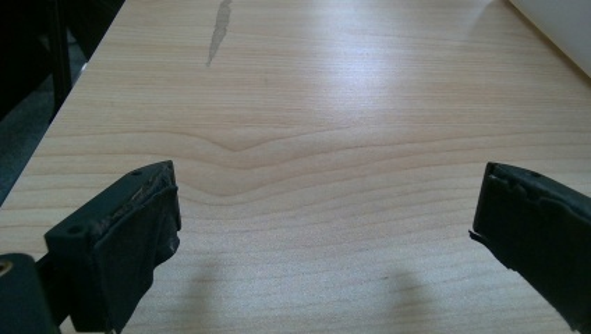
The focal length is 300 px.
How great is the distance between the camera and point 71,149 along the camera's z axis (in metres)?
0.139

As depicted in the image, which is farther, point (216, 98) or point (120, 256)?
point (216, 98)

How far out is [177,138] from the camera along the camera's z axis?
0.481 ft

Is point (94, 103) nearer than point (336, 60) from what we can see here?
Yes

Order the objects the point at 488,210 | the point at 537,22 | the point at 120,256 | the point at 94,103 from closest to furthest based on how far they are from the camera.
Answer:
the point at 120,256 < the point at 488,210 < the point at 94,103 < the point at 537,22

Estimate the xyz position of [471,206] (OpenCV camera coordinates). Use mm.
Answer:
(76, 17, 130)

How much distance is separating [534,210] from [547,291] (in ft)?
0.064

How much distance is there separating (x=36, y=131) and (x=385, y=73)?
1.174 metres

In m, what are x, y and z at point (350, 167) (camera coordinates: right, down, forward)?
(0.025, 0.000, 0.140)

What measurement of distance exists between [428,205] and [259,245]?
0.074 metres

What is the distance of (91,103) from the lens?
158mm

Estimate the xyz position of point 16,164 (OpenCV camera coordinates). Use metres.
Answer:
(-0.820, -0.007, 0.881)

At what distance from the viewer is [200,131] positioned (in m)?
0.150

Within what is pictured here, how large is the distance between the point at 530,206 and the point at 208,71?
0.543 feet

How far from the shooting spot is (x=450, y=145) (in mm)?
152

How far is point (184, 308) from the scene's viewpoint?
10.1cm

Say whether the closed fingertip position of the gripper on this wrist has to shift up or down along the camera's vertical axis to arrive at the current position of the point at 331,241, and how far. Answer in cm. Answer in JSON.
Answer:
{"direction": "down", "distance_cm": 2.7}

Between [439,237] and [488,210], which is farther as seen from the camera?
[439,237]

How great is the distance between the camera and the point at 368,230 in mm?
122

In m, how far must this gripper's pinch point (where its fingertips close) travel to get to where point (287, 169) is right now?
0.030

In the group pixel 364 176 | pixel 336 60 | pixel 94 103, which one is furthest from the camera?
pixel 336 60

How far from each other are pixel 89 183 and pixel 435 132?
165 millimetres

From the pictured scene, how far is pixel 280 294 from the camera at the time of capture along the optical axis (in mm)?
105

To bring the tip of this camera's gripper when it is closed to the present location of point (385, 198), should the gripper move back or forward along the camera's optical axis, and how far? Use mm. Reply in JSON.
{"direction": "forward", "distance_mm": 20}

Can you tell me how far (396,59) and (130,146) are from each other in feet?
0.539

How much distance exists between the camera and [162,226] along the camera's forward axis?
7.8 cm

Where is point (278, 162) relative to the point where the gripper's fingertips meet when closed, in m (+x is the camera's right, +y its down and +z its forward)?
(-0.018, -0.004, 0.029)
